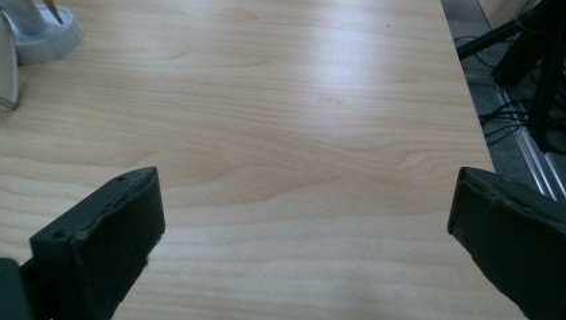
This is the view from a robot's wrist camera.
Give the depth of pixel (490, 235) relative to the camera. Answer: around 7.2 centimeters
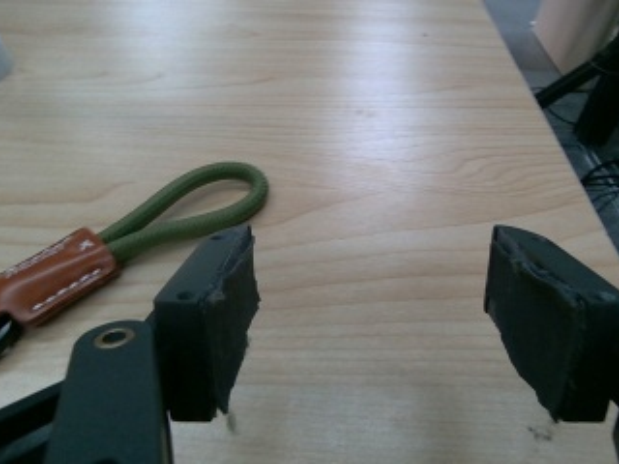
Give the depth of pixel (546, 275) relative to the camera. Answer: around 7.3 centimeters
